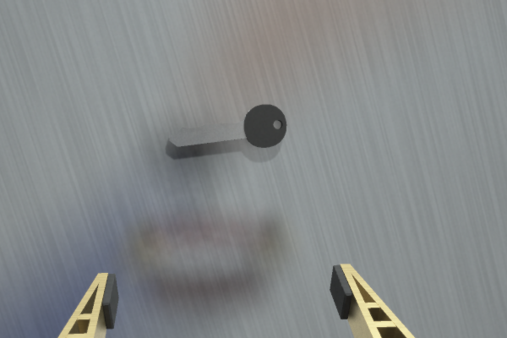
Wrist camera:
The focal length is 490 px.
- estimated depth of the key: 8.4 in
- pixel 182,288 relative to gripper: Left by 0.6 in / down by 1.7 in / forward by 1.9 in
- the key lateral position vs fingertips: Right by 0.6 in
